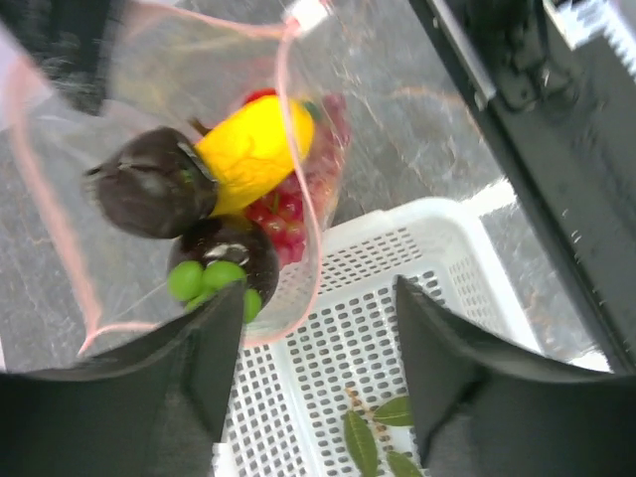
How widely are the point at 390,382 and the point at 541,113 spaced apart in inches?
11.51

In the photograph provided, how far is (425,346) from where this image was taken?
0.10 m

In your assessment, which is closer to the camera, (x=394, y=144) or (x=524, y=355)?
(x=524, y=355)

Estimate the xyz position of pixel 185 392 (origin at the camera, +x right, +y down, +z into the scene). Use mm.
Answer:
(-29, 32, 80)

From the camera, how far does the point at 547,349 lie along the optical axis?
0.34 meters

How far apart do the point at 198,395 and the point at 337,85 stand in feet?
1.34

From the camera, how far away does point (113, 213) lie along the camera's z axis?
190 millimetres

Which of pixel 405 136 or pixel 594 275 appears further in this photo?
pixel 405 136

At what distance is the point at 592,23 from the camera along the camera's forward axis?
35.8cm

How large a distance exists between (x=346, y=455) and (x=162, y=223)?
0.31 metres

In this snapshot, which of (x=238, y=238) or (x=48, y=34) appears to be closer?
(x=48, y=34)

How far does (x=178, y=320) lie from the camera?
0.10m

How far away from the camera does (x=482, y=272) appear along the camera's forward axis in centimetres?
27.8

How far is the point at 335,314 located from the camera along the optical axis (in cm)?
40.1

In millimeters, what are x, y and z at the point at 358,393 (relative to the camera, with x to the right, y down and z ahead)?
(34, 152, 386)

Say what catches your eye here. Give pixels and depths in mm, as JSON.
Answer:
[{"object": "mango", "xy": [253, 149], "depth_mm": 214}]

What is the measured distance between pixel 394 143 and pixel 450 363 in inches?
13.96

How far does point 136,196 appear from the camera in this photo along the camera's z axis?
7.31 inches
